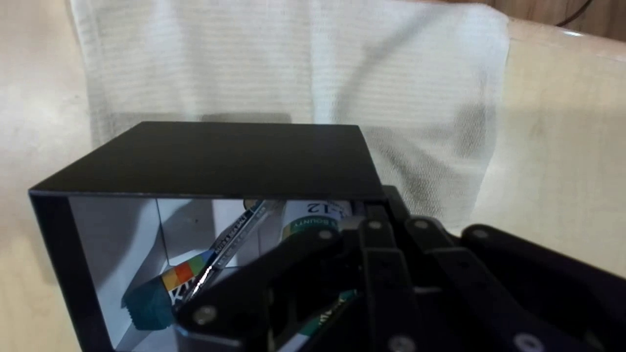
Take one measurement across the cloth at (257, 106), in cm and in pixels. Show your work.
Actual size ~ 34.9 cm
Edges: (88, 98), (495, 118)
Size in pixels = sqrt((495 - 88)**2 + (118 - 98)**2) = 407 px
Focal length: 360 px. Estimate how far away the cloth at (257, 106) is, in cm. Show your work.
Distance from the camera = focal length * actual size / size in pixels = 360 * 34.9 / 407 = 30.9 cm
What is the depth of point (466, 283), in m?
0.091
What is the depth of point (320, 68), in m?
0.305
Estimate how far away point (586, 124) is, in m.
0.363
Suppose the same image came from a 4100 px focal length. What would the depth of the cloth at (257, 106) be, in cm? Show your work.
Distance from the camera = focal length * actual size / size in pixels = 4100 * 34.9 / 407 = 351.6 cm
